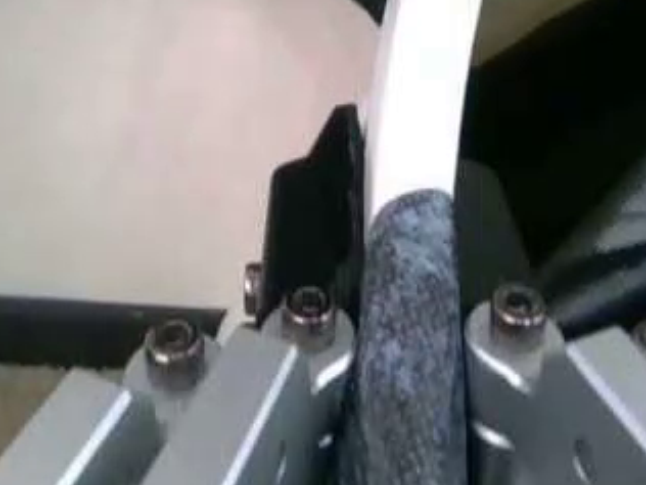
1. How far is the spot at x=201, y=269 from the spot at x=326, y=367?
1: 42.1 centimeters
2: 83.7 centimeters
1
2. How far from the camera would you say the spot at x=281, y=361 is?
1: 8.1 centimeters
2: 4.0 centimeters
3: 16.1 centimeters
1
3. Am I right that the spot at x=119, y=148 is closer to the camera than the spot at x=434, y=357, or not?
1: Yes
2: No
2
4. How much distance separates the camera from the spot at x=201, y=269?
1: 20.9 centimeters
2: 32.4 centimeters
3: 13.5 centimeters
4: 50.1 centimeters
4
